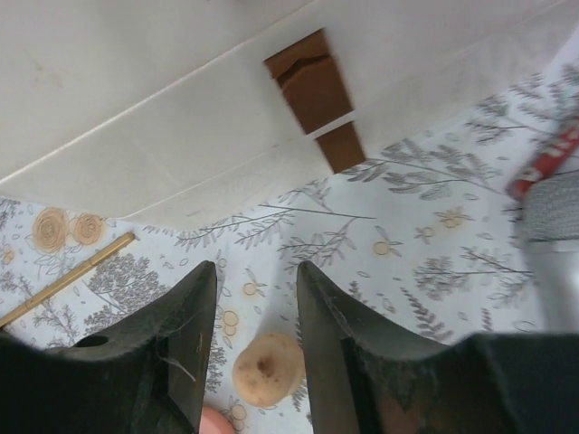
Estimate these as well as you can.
The estimated depth of pixel (x=250, y=164) from the camera is 0.192 m.
In camera coordinates, pixel (x=543, y=254) has a depth of 0.187 m.
Pixel (x=350, y=150) sits 0.209 m from the camera.
Measured from the camera, pixel (x=175, y=46) is 0.101 m away.
Pixel (x=479, y=329) has a depth from the camera of 0.220 m.
